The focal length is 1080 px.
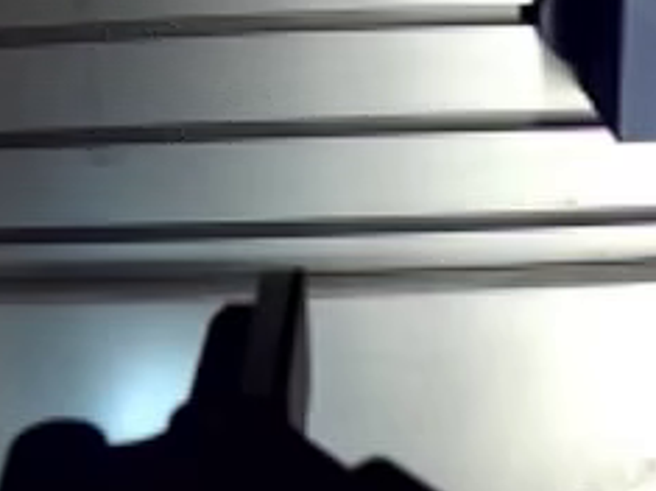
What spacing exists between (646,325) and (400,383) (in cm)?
12.6

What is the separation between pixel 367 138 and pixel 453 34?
0.204 feet

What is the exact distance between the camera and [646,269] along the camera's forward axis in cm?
51.1

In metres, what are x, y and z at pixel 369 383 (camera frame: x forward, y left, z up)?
(0.532, -0.021, -0.069)

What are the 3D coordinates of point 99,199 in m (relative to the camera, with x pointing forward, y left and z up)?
(0.505, 0.109, 0.021)

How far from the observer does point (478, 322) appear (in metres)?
0.516

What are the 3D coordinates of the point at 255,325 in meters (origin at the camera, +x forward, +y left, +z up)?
(0.148, 0.010, -0.011)

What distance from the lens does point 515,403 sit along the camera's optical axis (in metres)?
0.536

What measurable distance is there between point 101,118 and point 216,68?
0.060 meters

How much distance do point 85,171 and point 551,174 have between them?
0.719ft

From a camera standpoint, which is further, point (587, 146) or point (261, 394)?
point (587, 146)

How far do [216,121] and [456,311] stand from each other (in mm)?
145

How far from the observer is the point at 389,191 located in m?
0.499

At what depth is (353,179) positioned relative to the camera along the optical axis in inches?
19.57

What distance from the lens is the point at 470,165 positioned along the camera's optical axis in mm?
493

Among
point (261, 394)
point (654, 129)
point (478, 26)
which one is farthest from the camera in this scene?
point (478, 26)

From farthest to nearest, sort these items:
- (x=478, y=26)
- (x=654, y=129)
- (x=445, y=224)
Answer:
(x=445, y=224) → (x=478, y=26) → (x=654, y=129)

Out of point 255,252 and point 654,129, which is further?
point 255,252

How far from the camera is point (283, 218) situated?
0.509 metres

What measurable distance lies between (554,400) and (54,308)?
0.834 ft

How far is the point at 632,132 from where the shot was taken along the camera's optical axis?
0.408m

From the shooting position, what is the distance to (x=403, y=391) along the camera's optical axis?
0.534m

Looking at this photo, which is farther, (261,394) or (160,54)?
(160,54)
